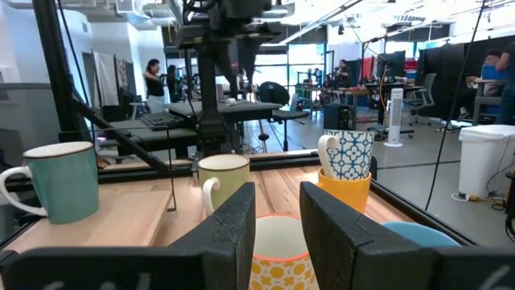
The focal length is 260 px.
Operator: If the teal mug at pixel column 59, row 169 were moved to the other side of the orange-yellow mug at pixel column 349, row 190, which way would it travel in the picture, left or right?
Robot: right
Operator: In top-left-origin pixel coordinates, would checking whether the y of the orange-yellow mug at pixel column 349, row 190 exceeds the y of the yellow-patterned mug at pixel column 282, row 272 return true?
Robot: no
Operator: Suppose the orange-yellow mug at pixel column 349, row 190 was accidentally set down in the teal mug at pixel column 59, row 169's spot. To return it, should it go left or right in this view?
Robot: right
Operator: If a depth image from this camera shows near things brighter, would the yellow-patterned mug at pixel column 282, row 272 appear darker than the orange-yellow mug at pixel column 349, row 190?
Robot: no
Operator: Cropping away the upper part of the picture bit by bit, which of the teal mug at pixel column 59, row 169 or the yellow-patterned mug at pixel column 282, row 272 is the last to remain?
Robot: the yellow-patterned mug
